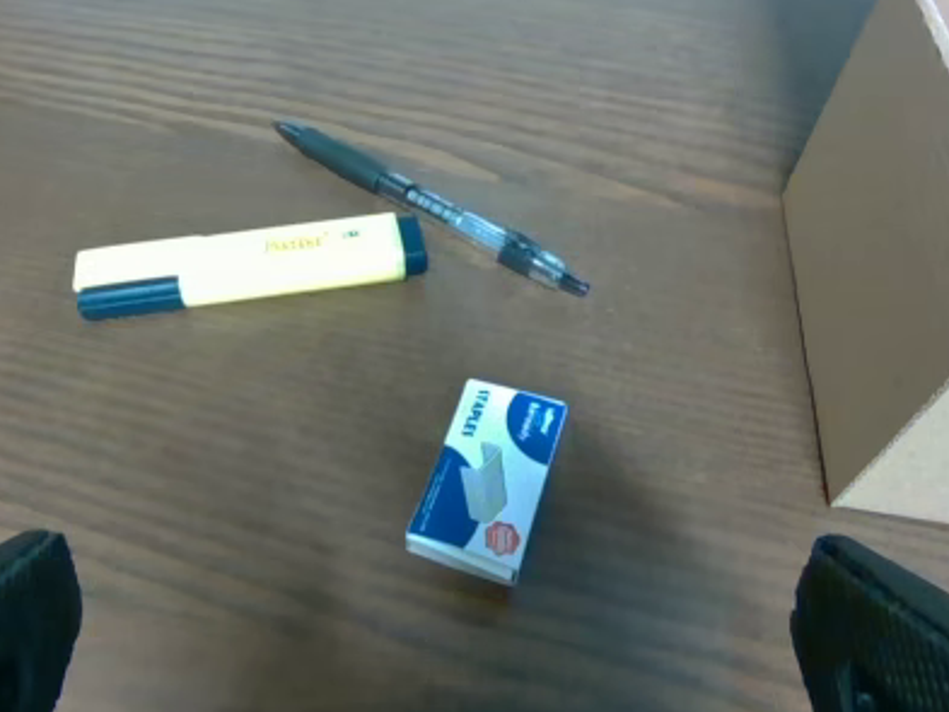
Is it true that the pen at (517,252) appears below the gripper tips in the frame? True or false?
False
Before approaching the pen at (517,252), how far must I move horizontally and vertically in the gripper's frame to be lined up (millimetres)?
31 mm to the right and 35 mm down
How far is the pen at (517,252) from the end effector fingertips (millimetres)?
193 mm
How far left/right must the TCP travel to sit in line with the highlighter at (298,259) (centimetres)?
4.4 cm to the left
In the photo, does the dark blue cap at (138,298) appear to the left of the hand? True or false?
True
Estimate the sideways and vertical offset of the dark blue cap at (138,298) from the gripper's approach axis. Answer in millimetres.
95 mm to the left and 40 mm down
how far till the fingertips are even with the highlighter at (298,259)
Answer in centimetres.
17.3 cm
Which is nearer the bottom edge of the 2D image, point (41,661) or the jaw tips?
Point (41,661)
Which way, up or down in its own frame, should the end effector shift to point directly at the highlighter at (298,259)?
Down
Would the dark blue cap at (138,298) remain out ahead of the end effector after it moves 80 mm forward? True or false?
True
